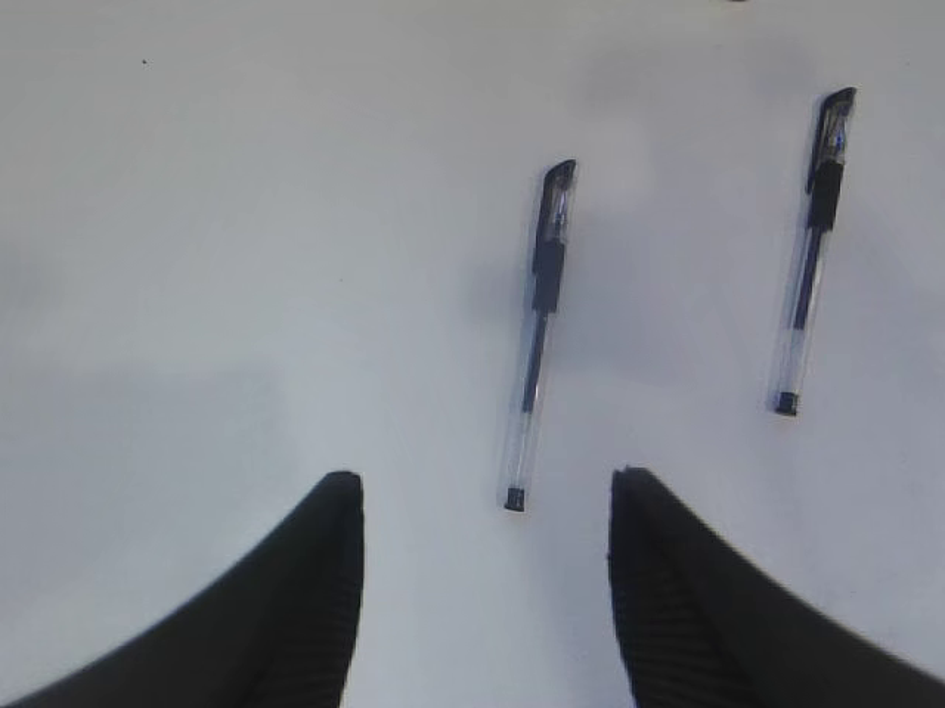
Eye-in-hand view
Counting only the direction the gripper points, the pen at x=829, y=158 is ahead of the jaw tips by 22.7 centimetres.
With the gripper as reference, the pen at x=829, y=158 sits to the right.
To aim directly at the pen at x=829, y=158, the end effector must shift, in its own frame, up.
